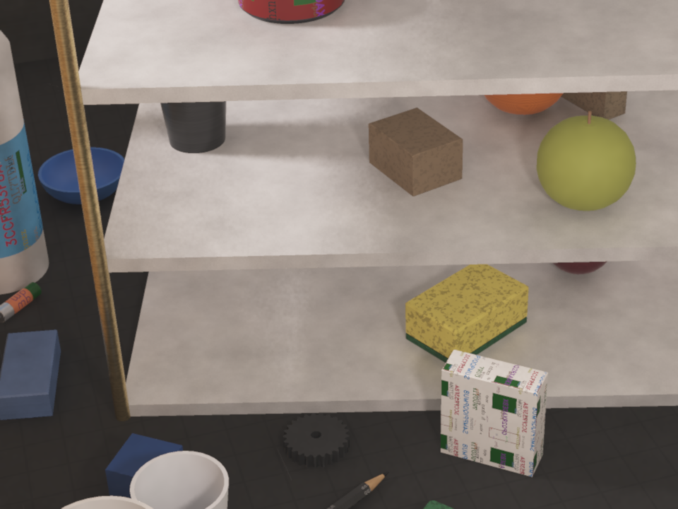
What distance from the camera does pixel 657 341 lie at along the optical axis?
1.215 meters

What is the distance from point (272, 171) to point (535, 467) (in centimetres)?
32.8

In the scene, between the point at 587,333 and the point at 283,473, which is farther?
the point at 587,333

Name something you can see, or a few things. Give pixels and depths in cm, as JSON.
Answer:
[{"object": "bowl", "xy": [65, 177], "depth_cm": 148.5}]

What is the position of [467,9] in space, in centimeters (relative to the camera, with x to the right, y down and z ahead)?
(10.0, -19.1, 109.3)

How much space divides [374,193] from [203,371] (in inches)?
8.46

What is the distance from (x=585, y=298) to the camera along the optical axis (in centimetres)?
127.0

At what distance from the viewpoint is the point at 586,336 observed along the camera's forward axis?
48.20 inches

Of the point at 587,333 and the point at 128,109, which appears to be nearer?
the point at 587,333

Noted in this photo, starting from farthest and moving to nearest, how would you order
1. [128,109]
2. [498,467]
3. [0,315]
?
[128,109], [0,315], [498,467]

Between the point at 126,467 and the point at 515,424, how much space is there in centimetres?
29.8

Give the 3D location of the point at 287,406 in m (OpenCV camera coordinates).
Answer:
(-0.043, 0.127, 1.167)

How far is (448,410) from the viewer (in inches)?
43.17

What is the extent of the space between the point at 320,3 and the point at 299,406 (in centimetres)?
33.1

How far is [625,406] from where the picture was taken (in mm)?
1164

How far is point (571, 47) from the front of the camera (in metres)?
1.032

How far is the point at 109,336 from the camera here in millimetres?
1119

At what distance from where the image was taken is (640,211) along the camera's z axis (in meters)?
1.117
